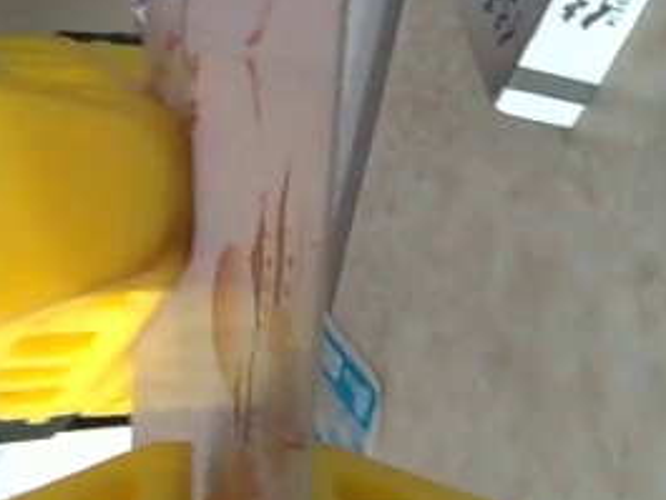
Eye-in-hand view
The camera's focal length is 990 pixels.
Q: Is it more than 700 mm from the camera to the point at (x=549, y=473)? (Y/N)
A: N.
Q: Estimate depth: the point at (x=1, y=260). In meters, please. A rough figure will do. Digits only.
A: 0.10
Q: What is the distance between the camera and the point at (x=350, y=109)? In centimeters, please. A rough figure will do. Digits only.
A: 79
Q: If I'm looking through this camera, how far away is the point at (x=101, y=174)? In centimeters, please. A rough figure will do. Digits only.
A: 10
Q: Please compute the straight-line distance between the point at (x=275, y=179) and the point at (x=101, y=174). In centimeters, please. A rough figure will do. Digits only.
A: 3
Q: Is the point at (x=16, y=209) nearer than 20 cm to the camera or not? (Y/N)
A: Y.
